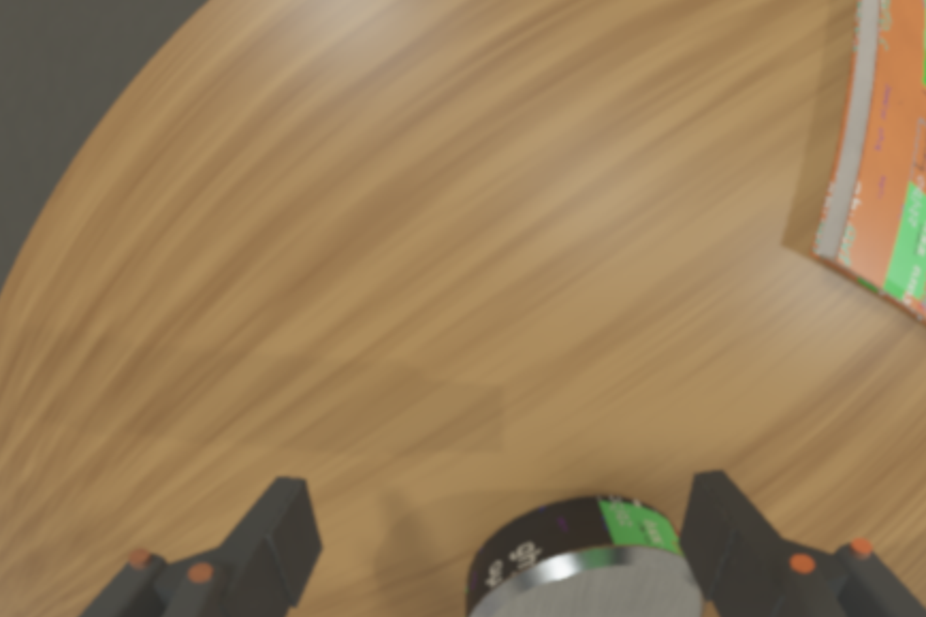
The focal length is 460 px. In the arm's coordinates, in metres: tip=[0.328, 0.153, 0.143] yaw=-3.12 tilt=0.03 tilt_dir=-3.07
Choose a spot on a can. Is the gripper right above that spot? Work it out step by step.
Can: at (579, 596)
Spot straight below the gripper: (495, 430)
Offset right in the picture ≈ 0.024 m
Offset up in the picture ≈ -0.041 m
Picture right, in the arm's axes = (cos(yaw), sin(yaw)) = (cos(-3.12), sin(-3.12)) = (-1.000, -0.022)
Picture up, in the arm's axes = (-sin(yaw), cos(yaw)) = (0.022, -1.000)
Move = offset right × picture right + offset up × picture up = 0.024 × (-1.000, -0.022) + (-0.041) × (0.022, -1.000) = (-0.025, 0.040) m
Goal = tip + move = (0.328, 0.153) + (-0.025, 0.040) = (0.303, 0.193) m
Distance to move = √((-0.025)² + 0.040²) = 0.047 m
Lined up (within 0.02 m)? 0.047 ≥ 0.02, so no
